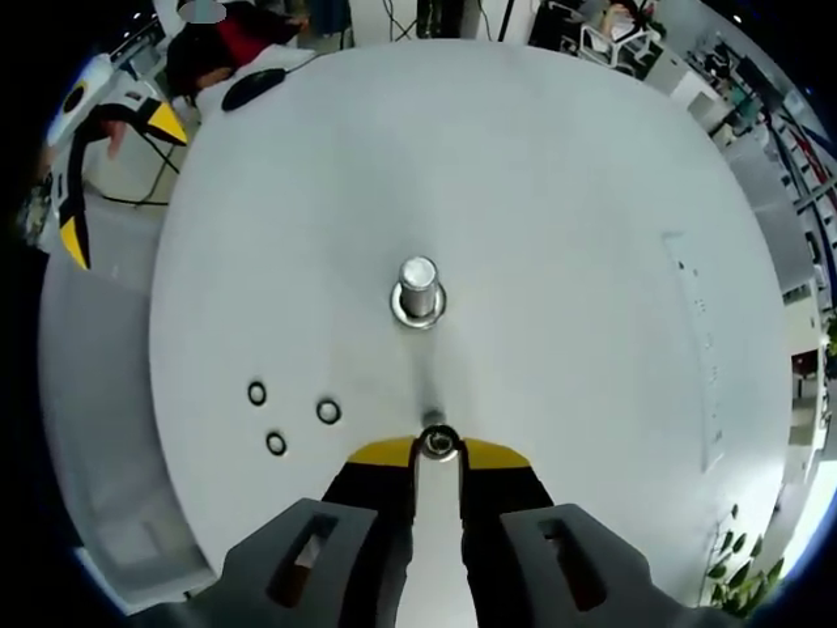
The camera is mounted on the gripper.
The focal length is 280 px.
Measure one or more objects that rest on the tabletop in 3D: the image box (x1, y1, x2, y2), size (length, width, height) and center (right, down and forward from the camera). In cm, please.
silver metal bolt: [391, 256, 446, 328], [3.5, 2.6, 6.6], [-0.2, -0.9, 16.0] cm

